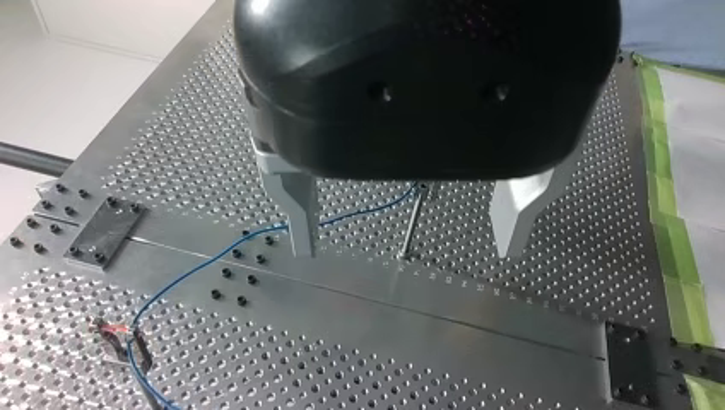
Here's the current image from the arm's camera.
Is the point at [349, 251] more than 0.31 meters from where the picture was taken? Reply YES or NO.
YES.
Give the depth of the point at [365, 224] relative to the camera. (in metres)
The point at [365, 224] sits about 0.680 meters away.
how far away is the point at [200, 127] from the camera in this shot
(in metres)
0.761 meters, roughly.
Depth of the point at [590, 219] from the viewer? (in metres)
About 0.734 meters.
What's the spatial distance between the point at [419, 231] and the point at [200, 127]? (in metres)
About 0.356 meters.
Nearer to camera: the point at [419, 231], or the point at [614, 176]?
The point at [419, 231] is closer.
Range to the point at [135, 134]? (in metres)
Around 0.737 meters.
